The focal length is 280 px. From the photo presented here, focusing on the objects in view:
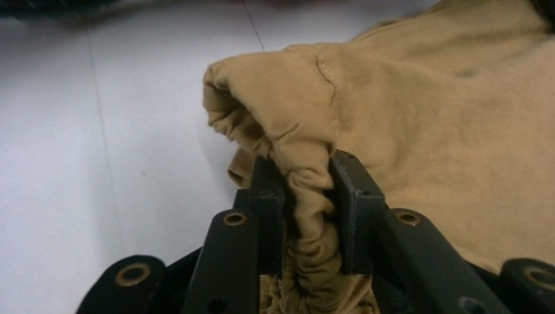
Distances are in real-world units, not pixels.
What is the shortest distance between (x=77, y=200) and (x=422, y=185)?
0.143 metres

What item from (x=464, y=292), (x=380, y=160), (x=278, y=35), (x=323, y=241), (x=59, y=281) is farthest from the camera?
(x=278, y=35)

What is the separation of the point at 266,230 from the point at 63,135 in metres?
0.125

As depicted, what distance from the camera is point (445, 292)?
47mm

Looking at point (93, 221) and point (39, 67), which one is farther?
point (39, 67)

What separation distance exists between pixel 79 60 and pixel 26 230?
89 mm

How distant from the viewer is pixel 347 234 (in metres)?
0.071

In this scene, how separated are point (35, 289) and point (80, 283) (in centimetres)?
1.8

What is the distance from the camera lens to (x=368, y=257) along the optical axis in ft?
0.234

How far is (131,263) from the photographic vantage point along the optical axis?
0.061m

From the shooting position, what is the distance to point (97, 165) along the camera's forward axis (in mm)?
133

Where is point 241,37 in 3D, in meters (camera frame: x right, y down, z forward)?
(-0.019, -0.065, 0.152)

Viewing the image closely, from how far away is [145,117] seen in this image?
139mm

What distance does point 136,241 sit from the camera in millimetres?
121

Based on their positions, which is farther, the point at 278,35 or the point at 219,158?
the point at 278,35

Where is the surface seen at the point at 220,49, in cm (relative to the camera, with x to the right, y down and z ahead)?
(-3.0, -5.8, 15.0)

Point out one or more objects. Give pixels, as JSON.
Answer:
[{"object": "tan cloth", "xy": [445, 130]}]

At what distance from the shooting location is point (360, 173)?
7.8 cm
